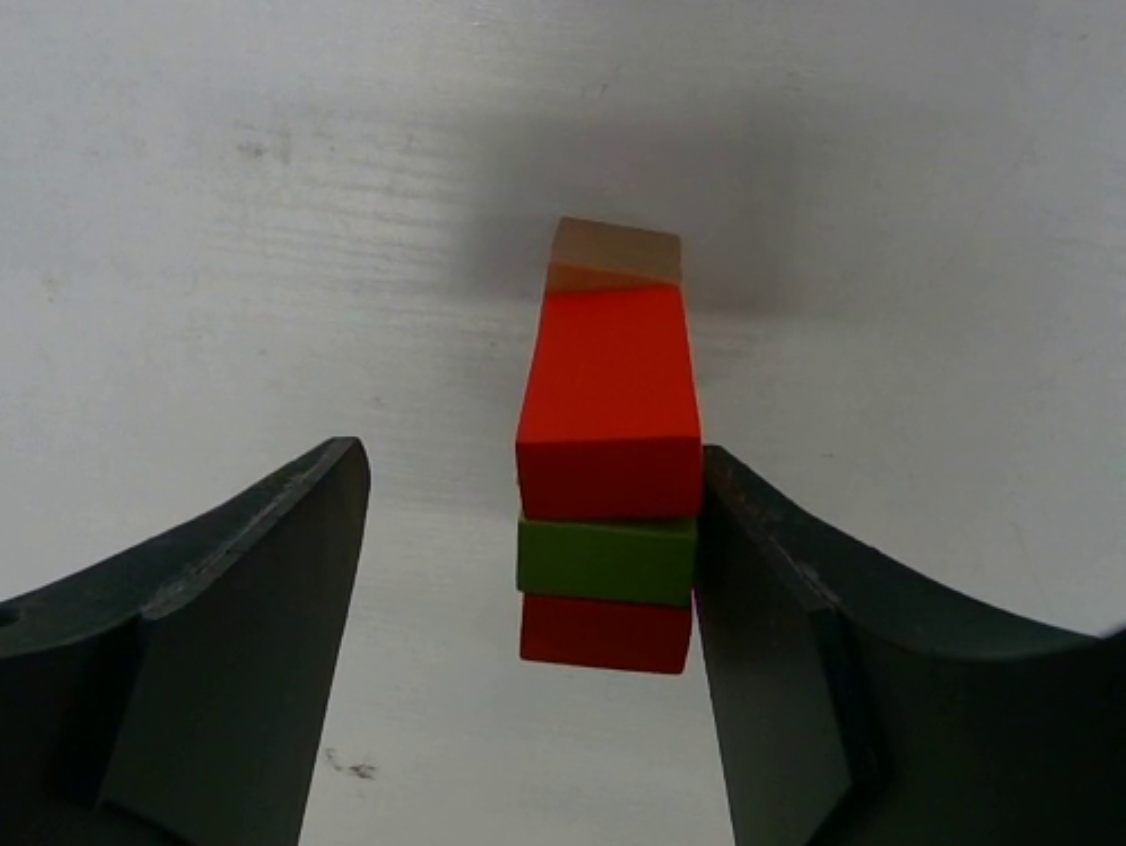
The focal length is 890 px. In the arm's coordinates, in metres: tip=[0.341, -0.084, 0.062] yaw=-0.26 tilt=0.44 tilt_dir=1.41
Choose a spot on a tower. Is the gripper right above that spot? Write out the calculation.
Tower: pixel (611, 460)
Going straight down, the gripper lands at: (523, 460)
Gap right in the image ≈ 0.015 m
Gap up in the image ≈ 0.017 m
Image right, in the arm's axes = (cos(yaw), sin(yaw)) = (cos(-0.26), sin(-0.26)) = (0.966, -0.257)
Image up, in the arm's axes = (-sin(yaw), cos(yaw)) = (0.257, 0.966)
Move = gap right · image right + gap up · image up = 0.015 · (0.966, -0.257) + 0.017 · (0.257, 0.966) = (0.019, 0.013) m
Goal = tip + move = (0.341, -0.084) + (0.019, 0.013) = (0.360, -0.071) m
Length of the move = √(0.019² + 0.013²) = 0.023 m
Lined up (within 0.02 m)? 0.023 ≥ 0.02, so no
